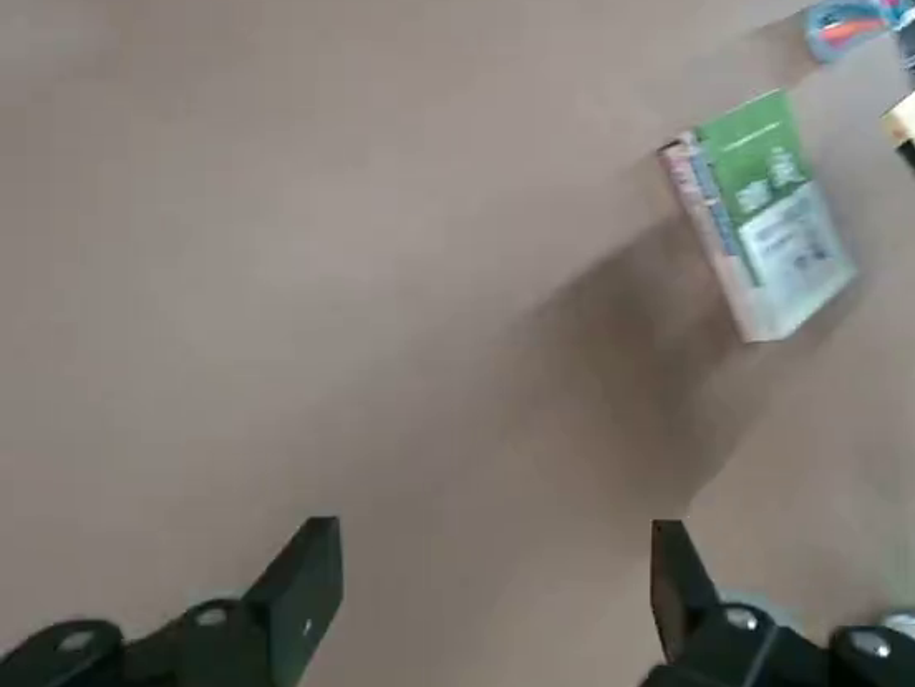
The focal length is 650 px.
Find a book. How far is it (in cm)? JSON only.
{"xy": [750, 194], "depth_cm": 67.5}
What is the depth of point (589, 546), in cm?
53.8
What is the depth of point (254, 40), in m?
0.43
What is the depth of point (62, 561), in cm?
33.4
